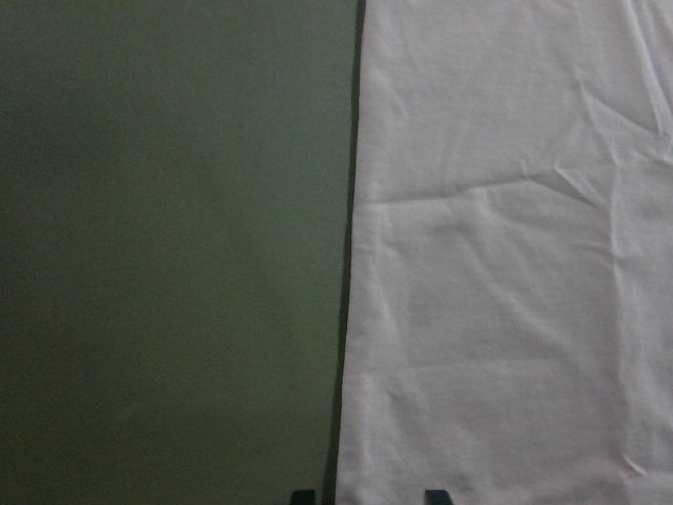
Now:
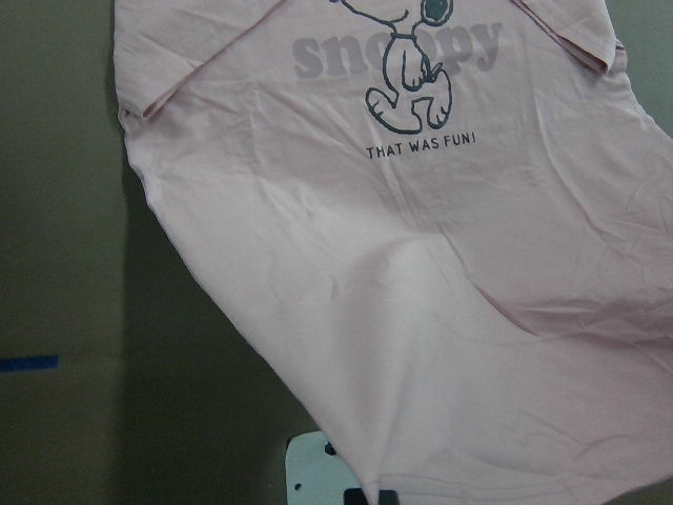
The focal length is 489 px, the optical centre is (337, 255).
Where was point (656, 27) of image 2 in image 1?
out of view
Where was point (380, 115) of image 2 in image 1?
out of view
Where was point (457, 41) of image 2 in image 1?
out of view
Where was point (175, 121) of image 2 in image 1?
out of view
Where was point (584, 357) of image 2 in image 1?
out of view
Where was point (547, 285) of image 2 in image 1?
out of view
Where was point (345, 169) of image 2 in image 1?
out of view
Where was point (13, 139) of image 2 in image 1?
out of view
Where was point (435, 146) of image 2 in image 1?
out of view
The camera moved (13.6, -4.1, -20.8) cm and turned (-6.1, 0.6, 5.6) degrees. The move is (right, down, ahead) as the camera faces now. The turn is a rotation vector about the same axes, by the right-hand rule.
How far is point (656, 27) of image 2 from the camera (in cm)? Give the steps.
Same point in image 1: out of view, so can't triangulate
Depth by eye: about 47.5 cm
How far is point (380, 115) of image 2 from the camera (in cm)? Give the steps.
Same point in image 1: out of view, so can't triangulate
Depth by eye: about 40.4 cm
